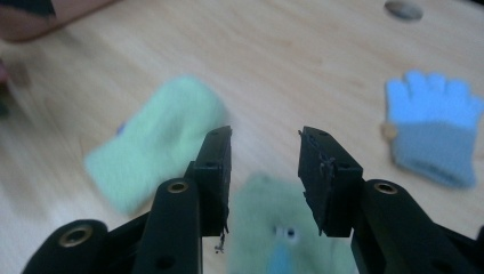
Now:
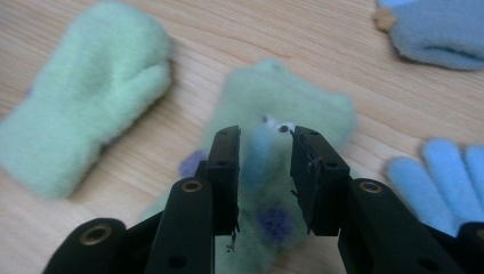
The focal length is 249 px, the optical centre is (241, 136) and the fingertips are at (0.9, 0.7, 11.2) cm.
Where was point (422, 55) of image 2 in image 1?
[412, 167]
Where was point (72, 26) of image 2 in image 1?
[162, 91]
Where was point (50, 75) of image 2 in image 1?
[140, 122]
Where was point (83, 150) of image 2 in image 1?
[152, 183]
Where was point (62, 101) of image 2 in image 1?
[144, 144]
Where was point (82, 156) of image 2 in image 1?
[150, 187]
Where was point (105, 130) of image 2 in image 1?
[169, 172]
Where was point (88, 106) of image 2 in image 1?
[161, 152]
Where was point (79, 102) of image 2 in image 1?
[156, 148]
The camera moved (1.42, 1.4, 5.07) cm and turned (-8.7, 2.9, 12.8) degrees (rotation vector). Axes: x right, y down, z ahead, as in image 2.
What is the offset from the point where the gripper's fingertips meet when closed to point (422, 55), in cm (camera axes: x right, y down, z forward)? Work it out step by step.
Match in image 1: (412, 167)
Lens distortion: small
Corrected for the turn = (412, 167) rotated by (8.7, -2.9, -12.8) degrees = (393, 93)
Parallax in y = 93 - 55 = 38 px
Pixels from centre = 93 - 136 = -43 px
Depth = (focal length * move down - pixels from centre * move ahead) / parallax = (249 * 1.4 - (-43) * 5.07) / 38 = (348.6 - (-218.01)) / 38 = 566.61 / 38 = 14.9 cm
Right of the camera: about 11.0 cm
Down from the camera: about -4.9 cm
Offset = (right, down, depth) - fingertips = (11.0, -4.9, 14.9) - (0.9, 0.7, 11.2) = (10.1, -5.6, 3.7) cm
If I closed now, would that point be between the fingertips? no
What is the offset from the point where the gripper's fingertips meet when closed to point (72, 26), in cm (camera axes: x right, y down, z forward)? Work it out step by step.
Match in image 1: (162, 91)
Lens distortion: small
Corrected for the turn = (162, 91) rotated by (8.7, -2.9, -12.8) degrees = (132, 71)
Parallax in x = 132 - 72 = 60 px
Pixels from centre = 132 - 241 = -109 px
Depth = (focal length * move right - pixels from centre * move ahead) / parallax = (249 * 1.42 - (-109) * 5.07) / 60 = (353.58 - (-552.63)) / 60 = 906.21 / 60 = 15.1 cm
Right of the camera: about -10.4 cm
Down from the camera: about -6.7 cm
Offset = (right, down, depth) - fingertips = (-10.4, -6.7, 15.1) - (0.9, 0.7, 11.2) = (-11.3, -7.4, 3.9) cm
If I closed now, would that point be between the fingertips? no
